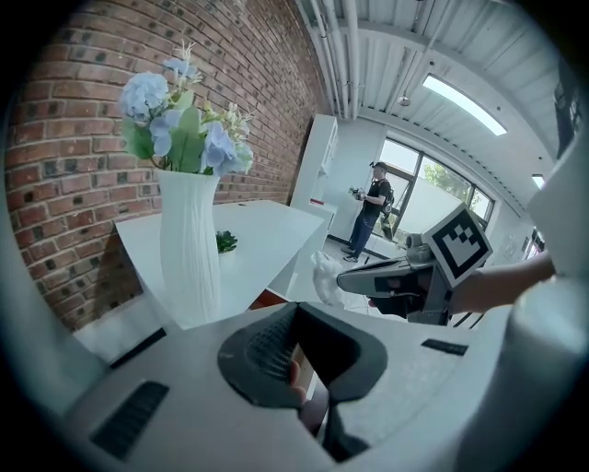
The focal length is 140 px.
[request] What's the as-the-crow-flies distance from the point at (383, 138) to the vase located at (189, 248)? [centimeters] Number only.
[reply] 362.2
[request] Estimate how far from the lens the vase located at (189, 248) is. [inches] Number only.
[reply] 5.7
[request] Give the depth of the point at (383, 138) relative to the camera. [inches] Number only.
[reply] 91.7
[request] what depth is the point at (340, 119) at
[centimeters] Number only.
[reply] 243.4
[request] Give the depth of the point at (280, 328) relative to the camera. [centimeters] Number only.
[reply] 8.0
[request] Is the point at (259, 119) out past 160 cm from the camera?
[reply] No
